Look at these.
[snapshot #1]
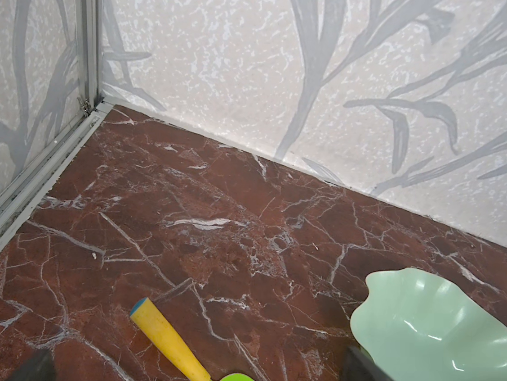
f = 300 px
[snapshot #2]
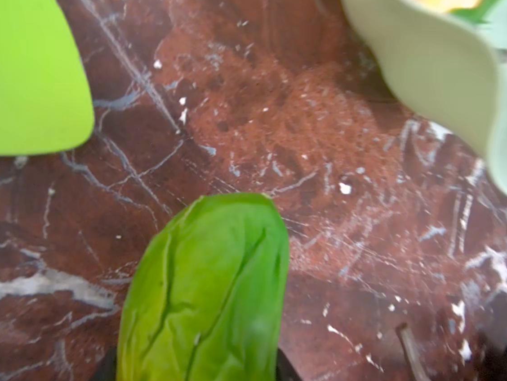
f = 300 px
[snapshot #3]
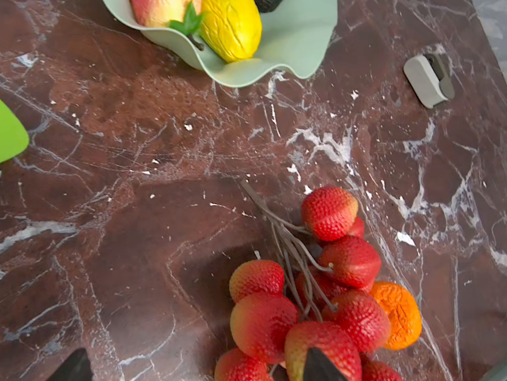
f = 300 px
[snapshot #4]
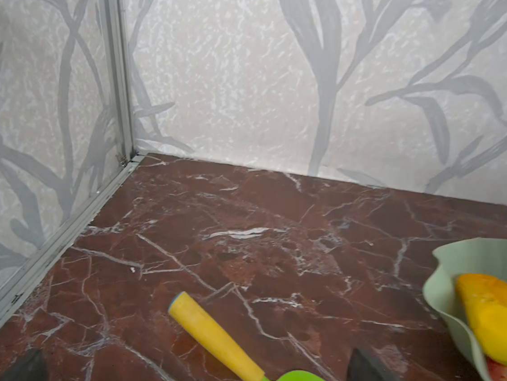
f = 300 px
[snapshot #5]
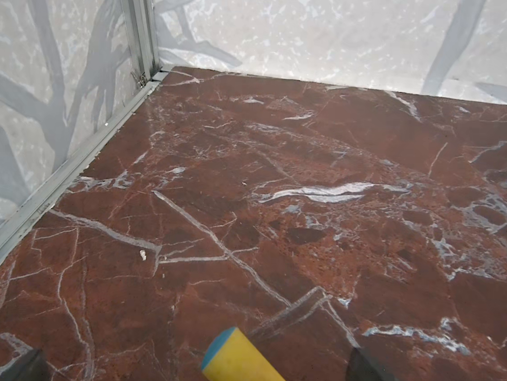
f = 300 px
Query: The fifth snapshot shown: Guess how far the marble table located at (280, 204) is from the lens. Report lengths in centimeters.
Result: 25.8 centimeters
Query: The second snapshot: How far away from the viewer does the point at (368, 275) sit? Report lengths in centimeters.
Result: 16.6 centimeters
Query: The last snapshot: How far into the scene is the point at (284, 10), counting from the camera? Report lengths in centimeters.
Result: 39.9 centimeters
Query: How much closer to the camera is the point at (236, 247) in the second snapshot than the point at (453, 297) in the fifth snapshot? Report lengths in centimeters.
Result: 14.3 centimeters
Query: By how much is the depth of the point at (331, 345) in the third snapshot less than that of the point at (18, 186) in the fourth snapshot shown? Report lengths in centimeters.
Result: 21.1 centimeters
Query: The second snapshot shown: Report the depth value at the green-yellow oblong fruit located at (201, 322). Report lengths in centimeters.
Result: 6.6 centimeters
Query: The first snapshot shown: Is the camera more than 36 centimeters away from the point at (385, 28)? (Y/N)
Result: Y
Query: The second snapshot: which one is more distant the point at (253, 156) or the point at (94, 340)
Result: The point at (253, 156)
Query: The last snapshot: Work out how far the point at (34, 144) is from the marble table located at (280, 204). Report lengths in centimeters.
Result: 27.1 centimeters
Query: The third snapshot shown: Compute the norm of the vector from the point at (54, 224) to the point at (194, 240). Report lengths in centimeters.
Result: 9.7 centimeters
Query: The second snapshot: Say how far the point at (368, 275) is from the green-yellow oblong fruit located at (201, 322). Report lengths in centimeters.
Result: 12.1 centimeters
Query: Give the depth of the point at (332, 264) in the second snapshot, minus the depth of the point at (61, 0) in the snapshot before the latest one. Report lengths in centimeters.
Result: -24.5 centimeters
